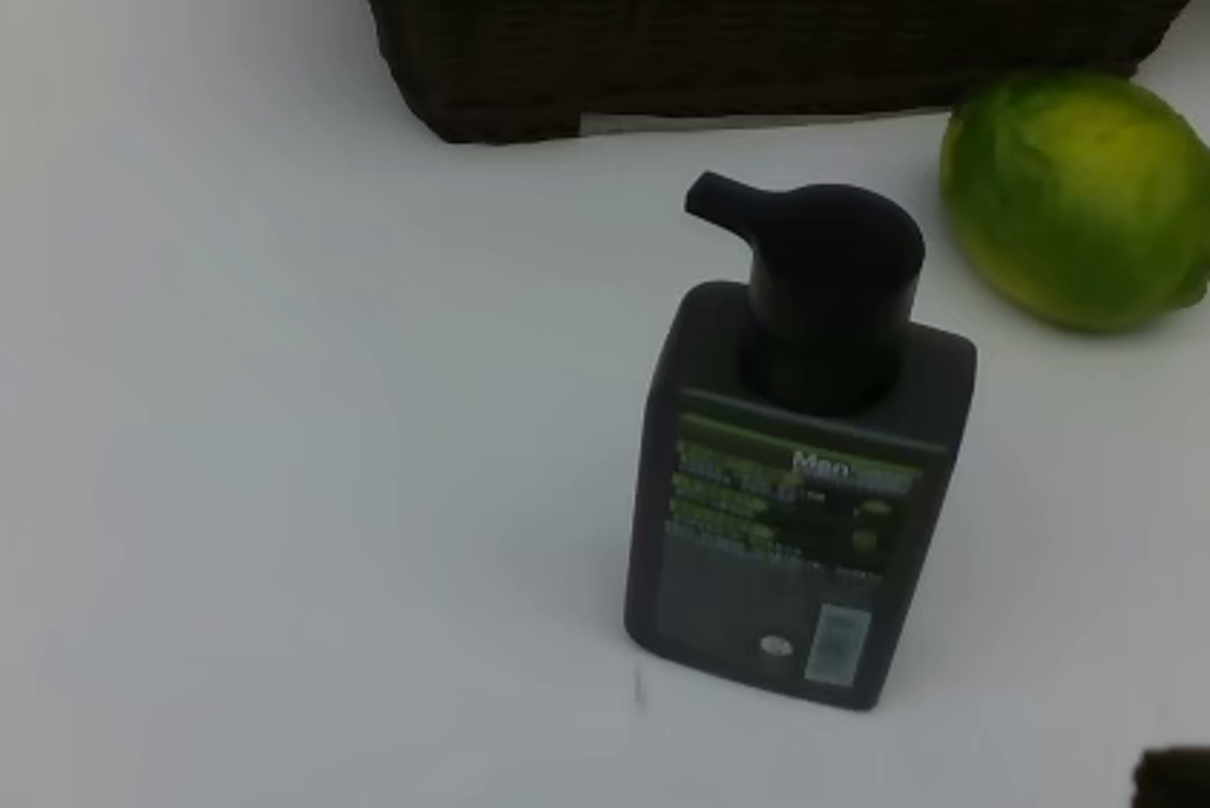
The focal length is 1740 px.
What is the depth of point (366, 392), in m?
0.475
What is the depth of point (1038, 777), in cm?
40.3
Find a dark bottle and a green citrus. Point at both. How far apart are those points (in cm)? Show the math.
Dark bottle: at (809, 415), depth ≈ 34.7 cm
Green citrus: at (1090, 199), depth ≈ 46.0 cm
Difference across the image ≈ 10.8 cm
Depth difference = 46.0 - 34.7 = 11.3 cm
Total distance = √(difference across the image² + depth difference²) = √(10.8² + 11.3²) = 15.6 cm
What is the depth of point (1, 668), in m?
0.418
